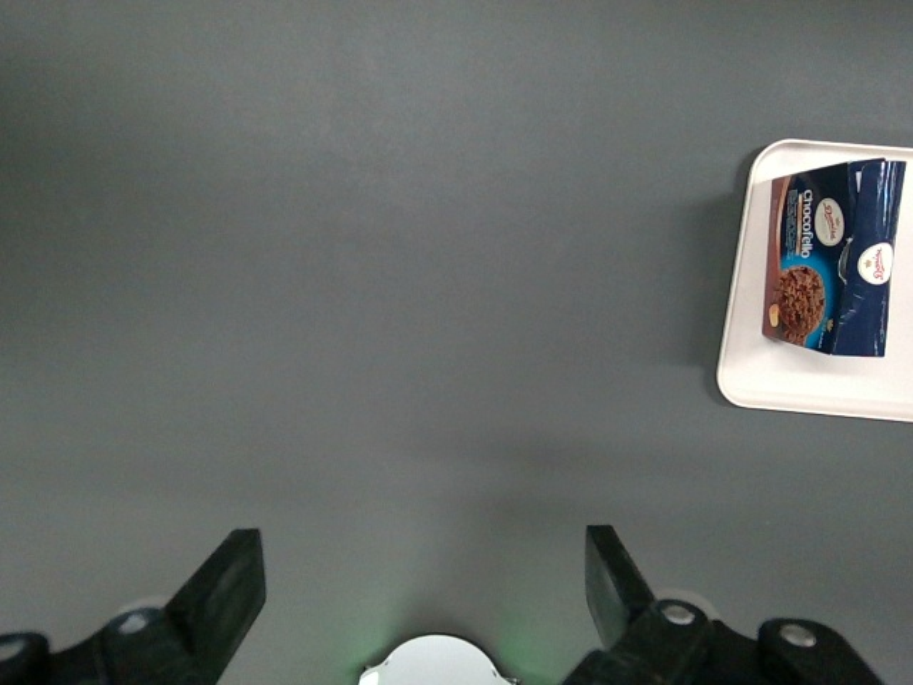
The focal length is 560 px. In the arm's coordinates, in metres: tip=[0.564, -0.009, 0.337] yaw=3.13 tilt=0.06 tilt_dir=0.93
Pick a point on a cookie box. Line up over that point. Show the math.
Cookie box: pixel (838, 257)
Where the gripper would land: (460, 314)
Error right in the image ≈ 0.298 m
Error up in the image ≈ 0.060 m
Image right, in the arm's axes = (cos(yaw), sin(yaw)) = (cos(3.13), sin(3.13)) = (-1.000, 0.012)
Image up, in the arm's axes = (-sin(yaw), cos(yaw)) = (-0.012, -1.000)
Move = error right · image right + error up · image up = 0.298 · (-1.000, 0.012) + 0.060 · (-0.012, -1.000) = (-0.299, -0.056) m
New position = tip + move = (0.564, -0.009) + (-0.299, -0.056) = (0.265, -0.065) m
Length of the move = √((-0.299)² + (-0.056)²) = 0.304 m
Lined up before the move (within 0.02 m)? 0.304 ≥ 0.02, so no
